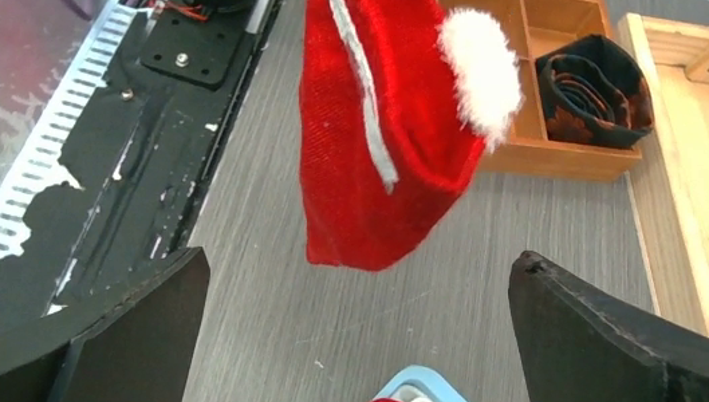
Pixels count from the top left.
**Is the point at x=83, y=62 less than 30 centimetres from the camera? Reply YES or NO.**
NO

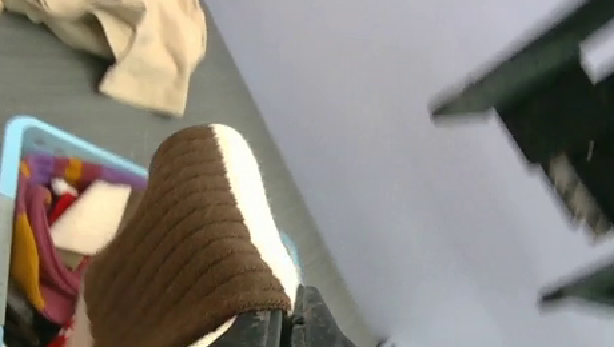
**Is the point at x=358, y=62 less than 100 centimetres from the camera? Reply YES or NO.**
YES

